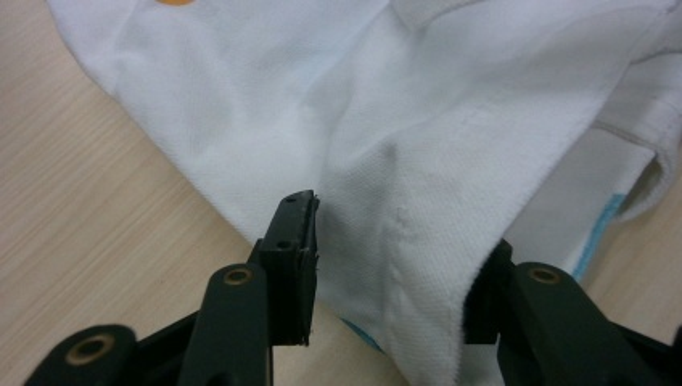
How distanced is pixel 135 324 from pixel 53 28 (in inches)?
11.07

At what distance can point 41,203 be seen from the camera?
20.0cm

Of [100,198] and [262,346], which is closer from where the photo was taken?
[262,346]

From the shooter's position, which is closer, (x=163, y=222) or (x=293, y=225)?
(x=293, y=225)

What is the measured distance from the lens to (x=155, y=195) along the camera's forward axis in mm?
185

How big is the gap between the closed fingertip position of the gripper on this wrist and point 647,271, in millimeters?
99

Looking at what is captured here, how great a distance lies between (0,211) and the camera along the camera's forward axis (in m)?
0.204

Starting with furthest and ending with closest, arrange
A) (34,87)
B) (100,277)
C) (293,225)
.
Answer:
(34,87)
(100,277)
(293,225)

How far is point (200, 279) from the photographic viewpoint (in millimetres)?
158

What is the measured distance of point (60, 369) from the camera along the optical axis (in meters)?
0.052

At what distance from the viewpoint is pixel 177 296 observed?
157 mm

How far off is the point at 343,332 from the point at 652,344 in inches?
3.40

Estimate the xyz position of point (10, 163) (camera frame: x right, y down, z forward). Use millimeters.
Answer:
(-211, -19, 221)

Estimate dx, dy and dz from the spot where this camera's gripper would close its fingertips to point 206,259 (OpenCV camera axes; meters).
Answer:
(-0.072, 0.023, 0.048)

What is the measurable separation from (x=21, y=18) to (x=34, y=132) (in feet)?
0.524

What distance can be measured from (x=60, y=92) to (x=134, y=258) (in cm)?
16.1

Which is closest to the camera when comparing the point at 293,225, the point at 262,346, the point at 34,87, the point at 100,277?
the point at 262,346

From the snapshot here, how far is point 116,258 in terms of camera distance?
0.173 metres

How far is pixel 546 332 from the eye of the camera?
5.5 centimetres

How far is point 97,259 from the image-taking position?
0.573ft

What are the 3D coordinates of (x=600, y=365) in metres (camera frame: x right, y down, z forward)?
(0.037, 0.024, 0.049)

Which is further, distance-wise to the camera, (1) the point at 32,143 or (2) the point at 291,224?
(1) the point at 32,143

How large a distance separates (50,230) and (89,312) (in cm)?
6.1

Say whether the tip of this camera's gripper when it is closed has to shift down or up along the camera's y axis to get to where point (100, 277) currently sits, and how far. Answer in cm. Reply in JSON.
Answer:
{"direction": "down", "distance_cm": 3.4}

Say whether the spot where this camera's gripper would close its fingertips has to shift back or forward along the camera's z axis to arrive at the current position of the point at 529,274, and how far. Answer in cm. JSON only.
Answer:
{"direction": "back", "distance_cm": 4.3}

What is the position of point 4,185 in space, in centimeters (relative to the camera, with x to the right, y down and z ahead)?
(-20.8, -0.5, 21.4)

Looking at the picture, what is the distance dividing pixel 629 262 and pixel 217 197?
6.61 inches
